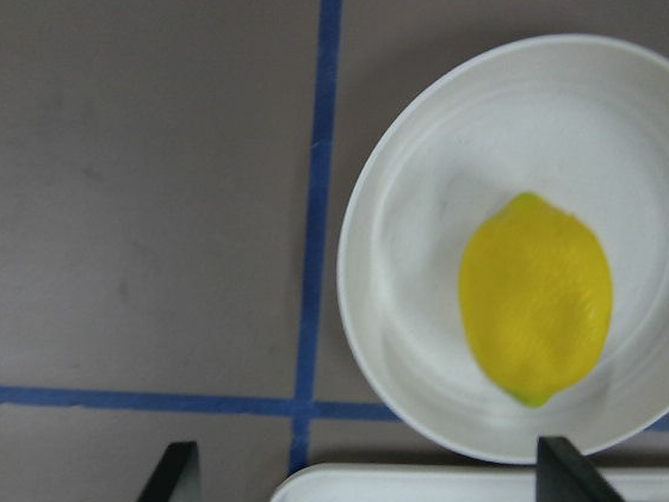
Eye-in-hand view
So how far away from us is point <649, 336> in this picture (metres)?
0.288

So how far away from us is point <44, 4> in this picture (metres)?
0.244

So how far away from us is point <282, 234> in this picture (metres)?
0.272

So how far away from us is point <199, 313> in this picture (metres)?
0.277

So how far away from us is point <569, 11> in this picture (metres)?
0.260

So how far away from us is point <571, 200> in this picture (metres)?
0.276

